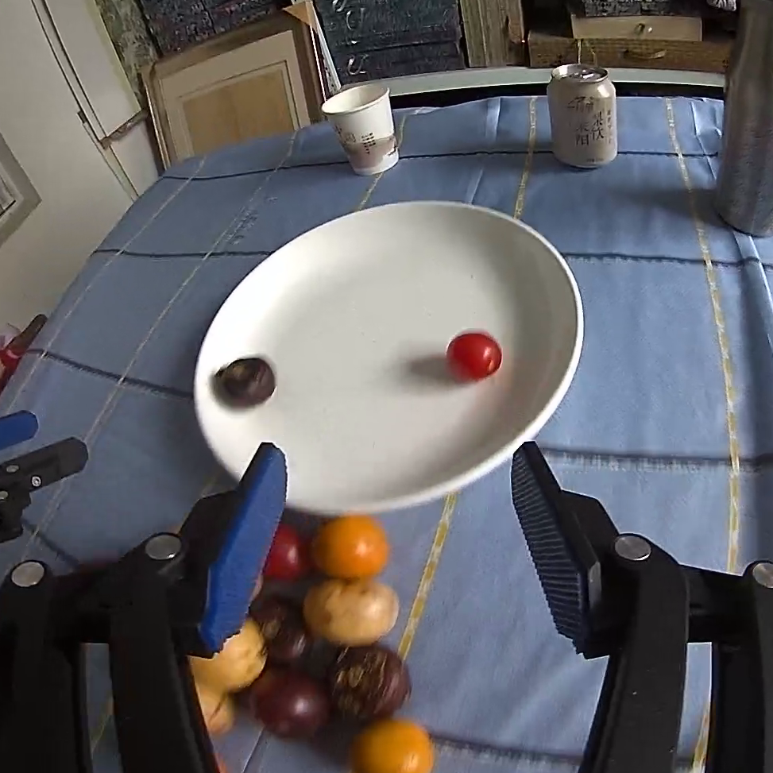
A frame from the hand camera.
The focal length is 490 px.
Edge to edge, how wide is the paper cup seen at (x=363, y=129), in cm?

about 6.2 cm

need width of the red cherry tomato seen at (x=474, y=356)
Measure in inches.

about 1.2 in

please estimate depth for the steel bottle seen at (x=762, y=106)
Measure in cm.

about 25.2 cm

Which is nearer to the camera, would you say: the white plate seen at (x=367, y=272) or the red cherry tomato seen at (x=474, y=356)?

the red cherry tomato

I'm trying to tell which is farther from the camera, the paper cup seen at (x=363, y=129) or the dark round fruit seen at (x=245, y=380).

the paper cup

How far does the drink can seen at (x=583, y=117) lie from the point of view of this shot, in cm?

about 38.5 cm

